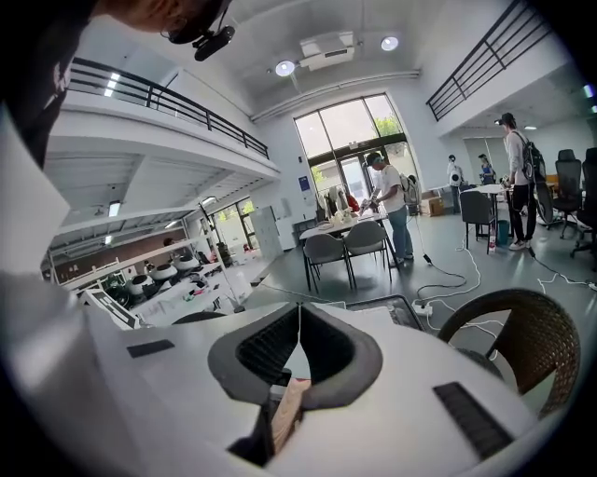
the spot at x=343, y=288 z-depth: 1.7 m.
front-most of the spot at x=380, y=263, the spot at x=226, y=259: The spot at x=380, y=263.
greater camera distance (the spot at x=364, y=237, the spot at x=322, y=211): The spot at x=322, y=211.
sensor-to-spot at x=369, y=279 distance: 1.6 m.
